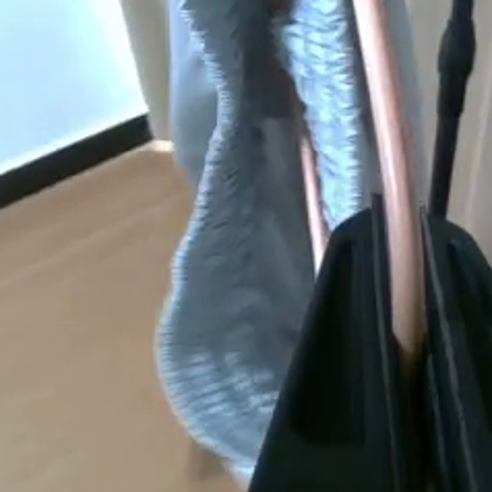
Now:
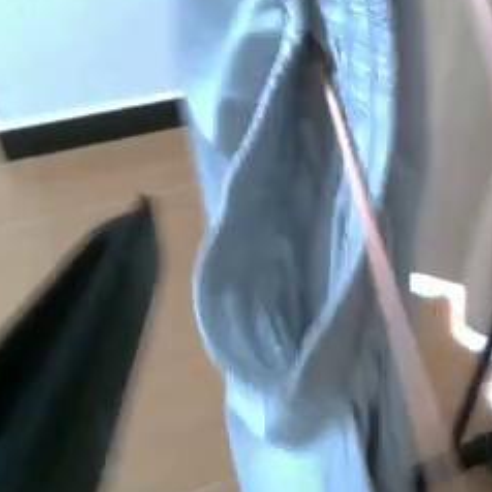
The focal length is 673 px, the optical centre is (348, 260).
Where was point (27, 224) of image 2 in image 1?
out of view
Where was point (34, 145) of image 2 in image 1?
out of view
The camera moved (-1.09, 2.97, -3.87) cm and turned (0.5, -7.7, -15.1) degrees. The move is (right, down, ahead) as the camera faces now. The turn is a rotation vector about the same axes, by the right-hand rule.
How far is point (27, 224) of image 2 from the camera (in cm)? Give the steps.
Same point in image 1: out of view, so can't triangulate
Depth ≈ 165.9 cm
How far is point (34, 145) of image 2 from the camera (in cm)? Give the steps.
Same point in image 1: out of view, so can't triangulate
Depth ≈ 184.8 cm
